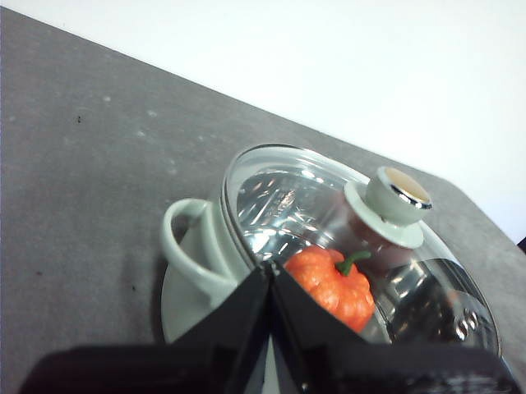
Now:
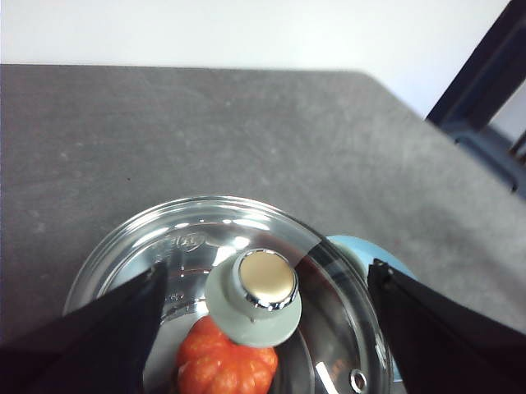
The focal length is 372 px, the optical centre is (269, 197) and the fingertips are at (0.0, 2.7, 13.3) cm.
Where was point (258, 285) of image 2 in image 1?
[400, 185]
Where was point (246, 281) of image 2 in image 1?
[390, 179]
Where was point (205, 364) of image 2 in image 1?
[315, 271]
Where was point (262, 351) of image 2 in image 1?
[363, 289]
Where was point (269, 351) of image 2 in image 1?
[368, 293]
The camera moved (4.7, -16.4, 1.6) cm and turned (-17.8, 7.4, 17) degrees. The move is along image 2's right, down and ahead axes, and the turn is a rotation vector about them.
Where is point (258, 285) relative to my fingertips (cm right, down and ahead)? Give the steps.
Match in image 1: (400, 185)
Lens distortion: small
Without the rotation = (400, 185) rotated by (17.8, -7.4, -17) degrees = (329, 35)
Parallax in y = 35 - 285 = -250 px
Pixels from centre = 35 - 197 = -162 px
Depth = (focal length * move down - pixels from centre * move ahead) / parallax = (372 * (-16.4) - (-162) * 1.6) / (-250) = (-6100.8 - (-259.2)) / (-250) = -5841.6 / (-250) = 23.4 cm
Right of the camera = (x - centre x) * depth / focal length = (258 - 269) * 23.4 / 372 = -0.7 cm
Down from the camera = (y - centre y) * depth / focal length = (285 - 197) * 23.4 / 372 = 5.5 cm
Offset = (right, down, depth) - fingertips = (-0.7, 5.5, 23.4) - (0.0, 2.7, 13.3) = (-0.7, 2.8, 10.1) cm
Between the fingers? no
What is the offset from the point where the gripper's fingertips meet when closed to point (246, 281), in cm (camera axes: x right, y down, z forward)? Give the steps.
Match in image 1: (390, 179)
Lens distortion: small
Without the rotation = (390, 179) rotated by (17.8, -7.4, -17) degrees = (318, 31)
Parallax in y = 31 - 281 = -250 px
Pixels from centre = 31 - 197 = -166 px
Depth = (focal length * move down - pixels from centre * move ahead) / parallax = (372 * (-16.4) - (-166) * 1.6) / (-250) = (-6100.8 - (-265.6)) / (-250) = -5835.2 / (-250) = 23.3 cm
Right of the camera = (x - centre x) * depth / focal length = (246 - 269) * 23.3 / 372 = -1.4 cm
Down from the camera = (y - centre y) * depth / focal length = (281 - 197) * 23.3 / 372 = 5.3 cm
Offset = (right, down, depth) - fingertips = (-1.4, 5.3, 23.3) - (0.0, 2.7, 13.3) = (-1.4, 2.6, 10.0) cm
Between the fingers? no
